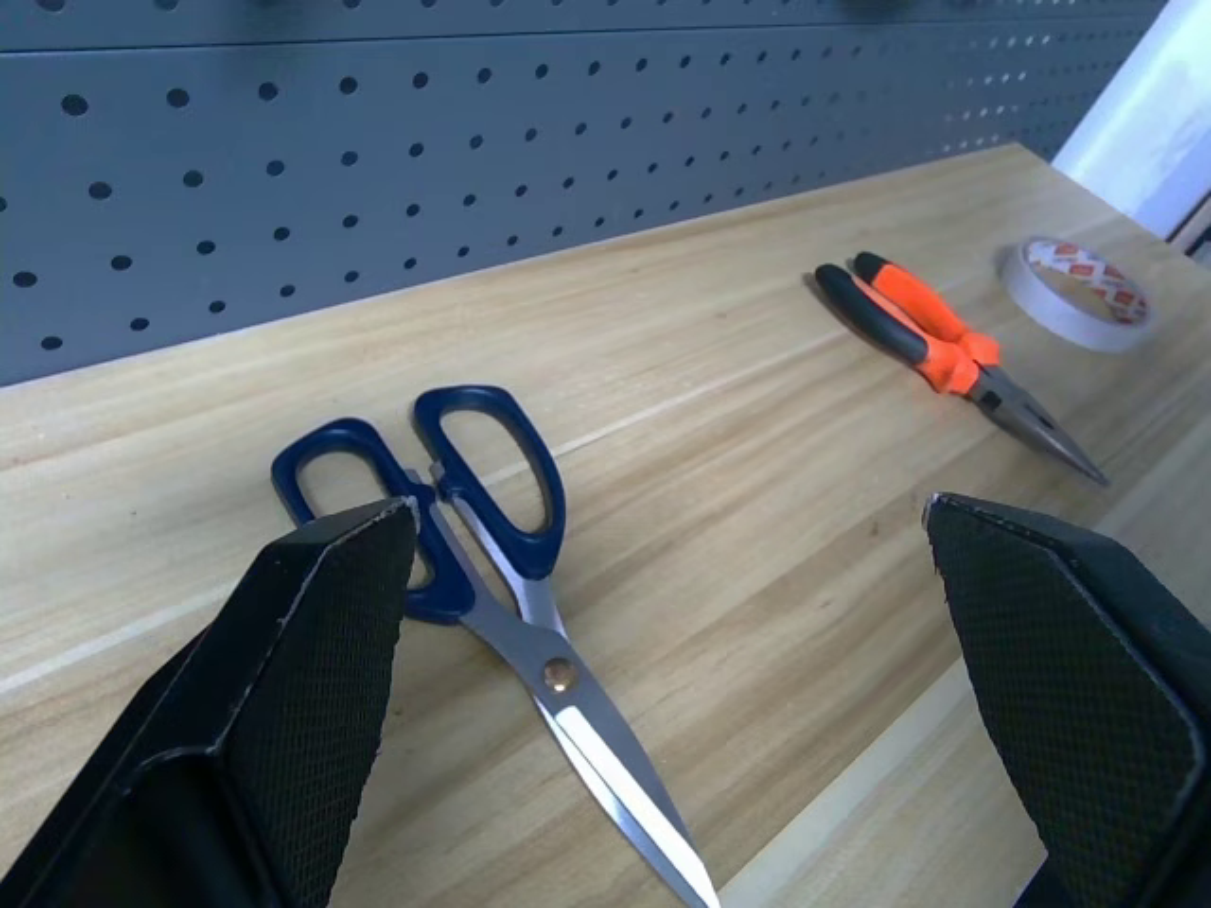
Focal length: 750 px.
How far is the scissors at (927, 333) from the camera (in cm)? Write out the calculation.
Actual span ≈ 14.2 cm
Opposite edges: (834, 264), (1081, 448)
Span in pixels = √((1081 - 834)² + (448 - 264)²) = 308 px
Depth = focal length · actual span / span in pixels = 750 · 14.2 / 308 = 34.6 cm
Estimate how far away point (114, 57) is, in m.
0.193
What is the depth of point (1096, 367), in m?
0.409
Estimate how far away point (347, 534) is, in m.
0.083
